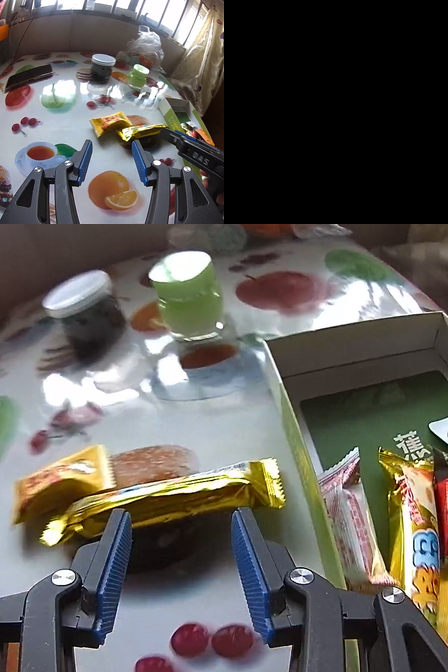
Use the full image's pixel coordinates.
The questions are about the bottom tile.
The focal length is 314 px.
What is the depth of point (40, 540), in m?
0.184
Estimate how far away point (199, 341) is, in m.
0.255
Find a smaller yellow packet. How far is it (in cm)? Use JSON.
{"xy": [63, 484], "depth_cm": 18.4}
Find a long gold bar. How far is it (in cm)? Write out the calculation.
Location: (175, 499)
Opposite edges: (156, 481), (163, 524)
Apparent span = √((163 - 156)² + (524 - 481)²) = 44 px
Real span ≈ 2.2 cm
Distance = focal length × real span / apparent span = 314 × 2.2 / 44 = 15.7 cm
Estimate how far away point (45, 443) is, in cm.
23.6
